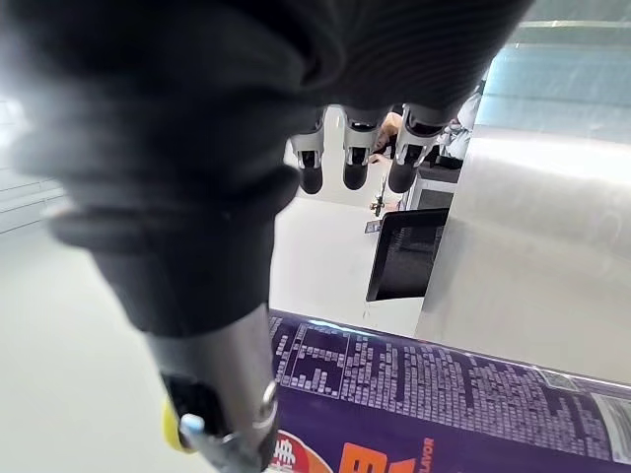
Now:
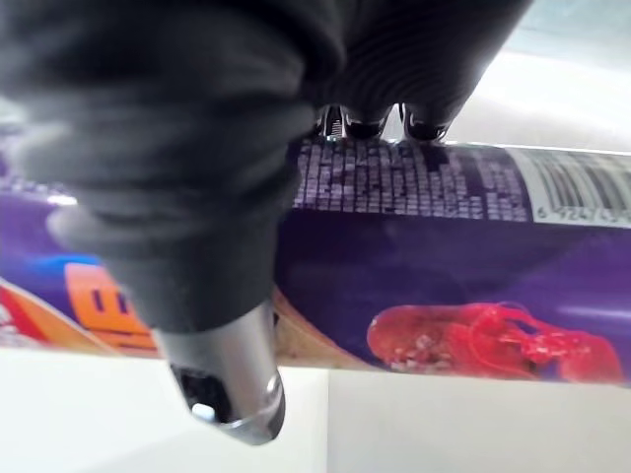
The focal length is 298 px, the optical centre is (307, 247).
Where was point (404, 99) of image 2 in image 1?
on the gripper
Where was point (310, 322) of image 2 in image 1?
out of view
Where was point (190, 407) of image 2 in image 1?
on the gripper
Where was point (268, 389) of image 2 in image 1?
on the gripper
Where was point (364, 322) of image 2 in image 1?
out of view
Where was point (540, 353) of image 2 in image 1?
out of view
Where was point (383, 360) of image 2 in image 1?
out of view
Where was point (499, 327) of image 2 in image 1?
out of view
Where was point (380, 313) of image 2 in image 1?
out of view
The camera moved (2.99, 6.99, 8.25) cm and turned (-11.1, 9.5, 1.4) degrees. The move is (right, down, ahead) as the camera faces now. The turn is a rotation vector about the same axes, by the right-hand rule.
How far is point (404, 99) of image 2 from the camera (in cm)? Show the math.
Same point in image 1: it moves with the camera, so can't triangulate
Estimated depth ≈ 7.7 cm
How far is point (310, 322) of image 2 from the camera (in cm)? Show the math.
Same point in image 1: out of view, so can't triangulate
Estimated depth ≈ 8.5 cm
